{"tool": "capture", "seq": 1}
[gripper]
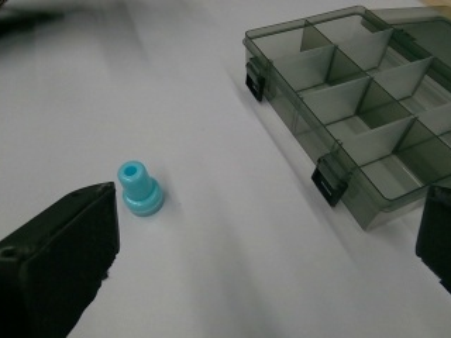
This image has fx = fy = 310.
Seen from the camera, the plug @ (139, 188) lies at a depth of 20 cm.
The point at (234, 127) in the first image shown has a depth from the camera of 26 cm.
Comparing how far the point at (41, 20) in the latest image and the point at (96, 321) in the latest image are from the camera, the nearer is the point at (96, 321) in the latest image.
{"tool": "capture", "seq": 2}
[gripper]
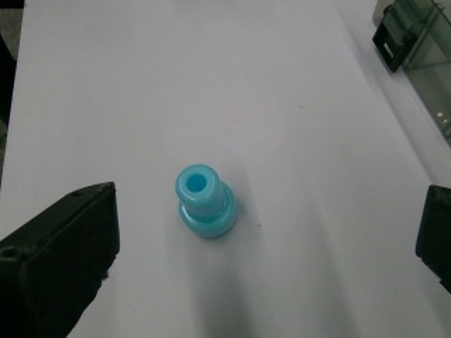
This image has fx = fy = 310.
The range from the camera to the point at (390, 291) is 13 cm.
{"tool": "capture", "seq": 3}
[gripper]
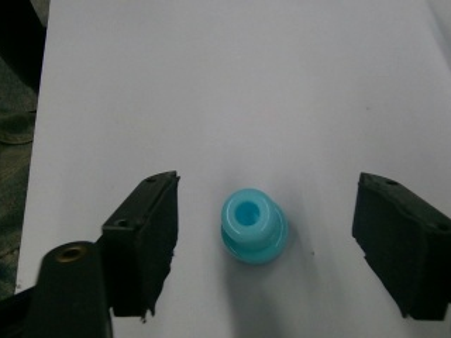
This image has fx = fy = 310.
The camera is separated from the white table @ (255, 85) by 16 cm.
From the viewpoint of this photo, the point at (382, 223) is 8 cm away.
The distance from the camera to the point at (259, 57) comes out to 16 cm.
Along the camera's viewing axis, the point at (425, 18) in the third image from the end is 34 cm out.
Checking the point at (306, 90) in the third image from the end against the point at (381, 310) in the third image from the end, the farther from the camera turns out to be the point at (306, 90) in the third image from the end.
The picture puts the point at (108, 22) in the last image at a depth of 19 cm.
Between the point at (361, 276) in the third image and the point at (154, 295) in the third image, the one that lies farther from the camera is the point at (361, 276) in the third image.
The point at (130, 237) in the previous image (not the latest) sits 15 cm from the camera.
